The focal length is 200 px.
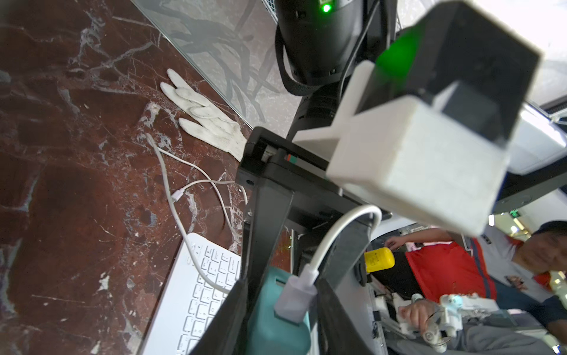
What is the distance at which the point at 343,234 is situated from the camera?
0.11 meters

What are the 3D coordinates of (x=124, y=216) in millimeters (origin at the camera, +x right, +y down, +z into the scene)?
(-185, 44, 232)

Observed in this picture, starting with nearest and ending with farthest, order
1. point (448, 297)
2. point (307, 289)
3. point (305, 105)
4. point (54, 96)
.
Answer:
point (307, 289) → point (305, 105) → point (54, 96) → point (448, 297)

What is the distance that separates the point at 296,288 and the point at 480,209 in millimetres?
67

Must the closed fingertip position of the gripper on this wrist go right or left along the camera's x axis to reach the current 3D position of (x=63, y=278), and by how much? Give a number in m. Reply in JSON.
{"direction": "left", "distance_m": 0.196}

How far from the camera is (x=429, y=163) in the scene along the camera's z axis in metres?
0.04

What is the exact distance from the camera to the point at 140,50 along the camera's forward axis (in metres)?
0.34

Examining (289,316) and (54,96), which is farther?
(54,96)

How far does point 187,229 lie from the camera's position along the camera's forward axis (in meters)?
0.29

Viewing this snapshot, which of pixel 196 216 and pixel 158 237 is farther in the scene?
pixel 196 216

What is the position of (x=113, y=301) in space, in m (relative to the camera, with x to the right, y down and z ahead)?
(-0.168, 0.116, 0.197)

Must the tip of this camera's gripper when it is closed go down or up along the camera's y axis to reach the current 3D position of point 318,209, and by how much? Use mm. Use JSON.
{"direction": "up", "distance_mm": 32}

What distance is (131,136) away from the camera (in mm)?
274

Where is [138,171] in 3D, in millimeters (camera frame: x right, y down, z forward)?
(-191, -7, 264)

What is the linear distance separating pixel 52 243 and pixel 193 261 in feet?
0.44

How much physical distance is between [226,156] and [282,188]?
335 mm

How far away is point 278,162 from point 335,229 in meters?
0.04

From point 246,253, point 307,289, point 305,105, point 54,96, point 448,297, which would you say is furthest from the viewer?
point 448,297

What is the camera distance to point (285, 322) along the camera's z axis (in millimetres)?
87

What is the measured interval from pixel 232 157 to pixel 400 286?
113.9 centimetres

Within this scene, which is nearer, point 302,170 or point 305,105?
point 302,170

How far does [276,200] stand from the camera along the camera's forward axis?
10.5 centimetres

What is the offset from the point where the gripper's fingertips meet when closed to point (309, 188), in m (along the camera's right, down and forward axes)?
(0.015, -0.044, 0.016)

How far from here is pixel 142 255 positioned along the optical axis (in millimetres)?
232

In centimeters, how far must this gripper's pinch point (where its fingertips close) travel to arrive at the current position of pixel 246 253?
2.6

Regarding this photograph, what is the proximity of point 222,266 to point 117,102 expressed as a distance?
26.7cm

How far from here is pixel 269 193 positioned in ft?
0.34
